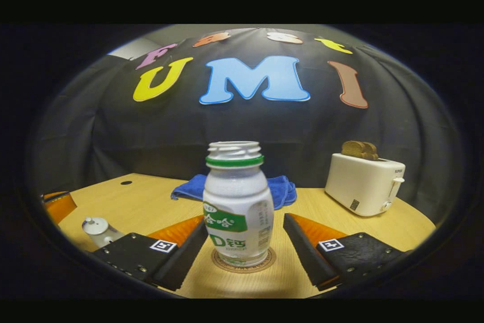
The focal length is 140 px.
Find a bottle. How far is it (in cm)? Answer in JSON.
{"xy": [238, 202], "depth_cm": 10.2}
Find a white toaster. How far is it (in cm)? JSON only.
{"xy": [364, 181], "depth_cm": 23.9}
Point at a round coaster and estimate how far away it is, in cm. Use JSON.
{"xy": [262, 266], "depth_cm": 14.6}
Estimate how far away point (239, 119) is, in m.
0.432
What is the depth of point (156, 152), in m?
0.524
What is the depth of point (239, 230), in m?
0.108
